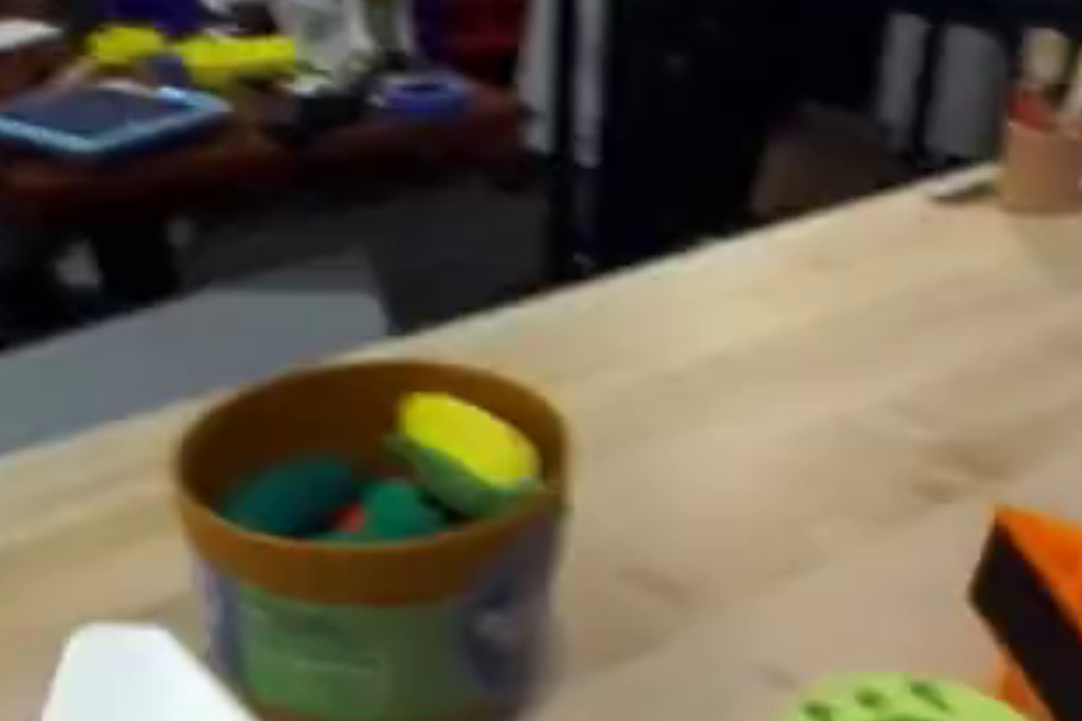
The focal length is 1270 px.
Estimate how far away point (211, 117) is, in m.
1.696
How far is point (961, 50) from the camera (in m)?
3.009
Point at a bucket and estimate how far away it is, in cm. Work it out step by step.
Location: (379, 638)
Edge pixels: (197, 563), (555, 563)
Span in pixels = 555 − 197 = 358 px
True span ≈ 11.8 cm
Distance = focal length × true span / span in pixels = 1270 × 11.8 / 358 = 41.9 cm
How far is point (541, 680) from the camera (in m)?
0.475
